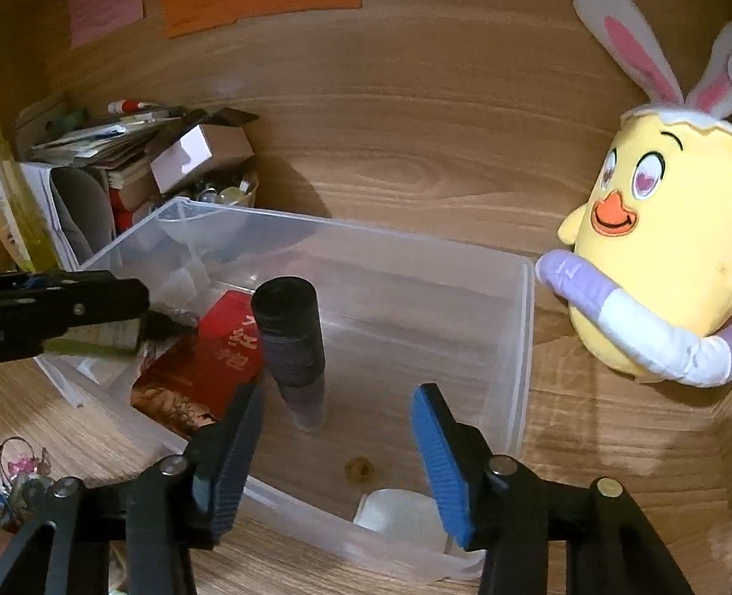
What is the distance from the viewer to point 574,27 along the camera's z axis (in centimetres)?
19.6

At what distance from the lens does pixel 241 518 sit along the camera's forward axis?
15.6 centimetres

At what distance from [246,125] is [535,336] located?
0.319 metres

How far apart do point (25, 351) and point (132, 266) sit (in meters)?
0.158

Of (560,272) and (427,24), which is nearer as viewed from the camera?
(560,272)

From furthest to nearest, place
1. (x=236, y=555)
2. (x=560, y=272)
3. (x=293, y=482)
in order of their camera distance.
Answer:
(x=560, y=272) → (x=293, y=482) → (x=236, y=555)

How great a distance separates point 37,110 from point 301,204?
0.378m

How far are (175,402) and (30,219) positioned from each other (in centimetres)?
30.4

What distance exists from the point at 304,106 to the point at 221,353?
228 mm

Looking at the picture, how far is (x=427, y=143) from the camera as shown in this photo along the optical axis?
29.8cm

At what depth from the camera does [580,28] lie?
0.195m

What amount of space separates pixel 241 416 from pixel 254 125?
0.319m

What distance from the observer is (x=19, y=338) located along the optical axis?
0.082 m

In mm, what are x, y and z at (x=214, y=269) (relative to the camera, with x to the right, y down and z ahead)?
(-124, -23, 290)

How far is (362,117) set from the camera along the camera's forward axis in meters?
0.300

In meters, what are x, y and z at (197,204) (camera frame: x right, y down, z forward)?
(-0.123, -0.069, 0.252)

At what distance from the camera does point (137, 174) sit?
291 mm

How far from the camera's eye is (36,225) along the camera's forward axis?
0.910 ft

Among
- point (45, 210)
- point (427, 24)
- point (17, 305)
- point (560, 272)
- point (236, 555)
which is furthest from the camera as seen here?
point (45, 210)

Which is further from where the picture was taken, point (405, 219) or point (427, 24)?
point (405, 219)

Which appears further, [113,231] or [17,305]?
[113,231]

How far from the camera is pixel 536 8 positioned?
19.8cm

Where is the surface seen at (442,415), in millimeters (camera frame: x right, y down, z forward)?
(22, 33, 101)
